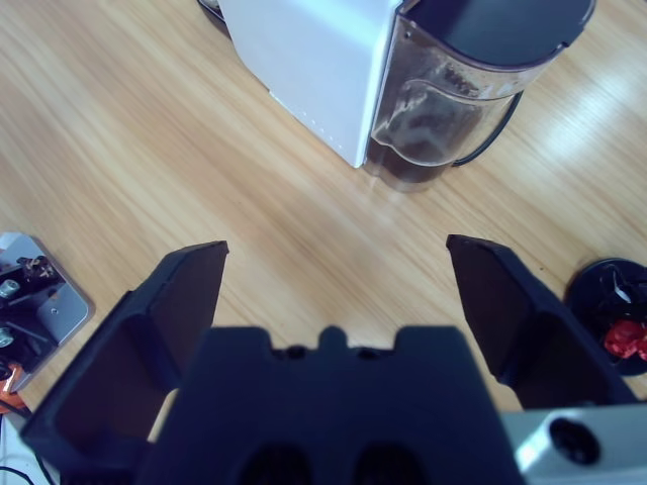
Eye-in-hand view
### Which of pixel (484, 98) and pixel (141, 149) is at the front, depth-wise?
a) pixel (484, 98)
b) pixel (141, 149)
a) pixel (484, 98)

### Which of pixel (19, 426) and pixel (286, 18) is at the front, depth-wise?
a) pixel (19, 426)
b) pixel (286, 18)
b) pixel (286, 18)

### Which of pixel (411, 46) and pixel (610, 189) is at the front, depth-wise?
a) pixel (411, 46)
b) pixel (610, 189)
a) pixel (411, 46)

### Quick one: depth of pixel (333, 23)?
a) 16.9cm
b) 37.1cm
a) 16.9cm

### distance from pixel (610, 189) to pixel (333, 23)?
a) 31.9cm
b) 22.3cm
a) 31.9cm

